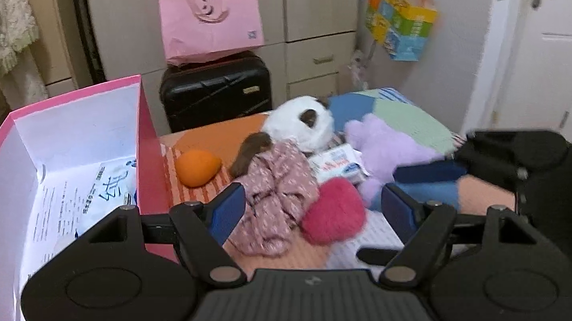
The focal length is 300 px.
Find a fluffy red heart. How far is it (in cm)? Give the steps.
Pixel: (333, 216)
Opposite edges: (320, 245), (353, 186)
Size in the image = √((353 - 320)² + (245 - 186)²) = 68 px
Physical size ≈ 6.2 cm
Depth = focal length · physical size / size in the image = 300 · 6.2 / 68 = 27.4 cm
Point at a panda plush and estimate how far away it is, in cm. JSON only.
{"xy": [303, 122], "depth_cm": 31.0}
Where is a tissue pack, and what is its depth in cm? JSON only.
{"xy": [339, 164], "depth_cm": 30.0}
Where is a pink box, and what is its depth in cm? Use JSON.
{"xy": [140, 128], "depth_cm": 23.0}
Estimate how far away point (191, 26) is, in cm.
82.7
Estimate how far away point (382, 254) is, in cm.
16.9
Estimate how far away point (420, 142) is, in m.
0.39
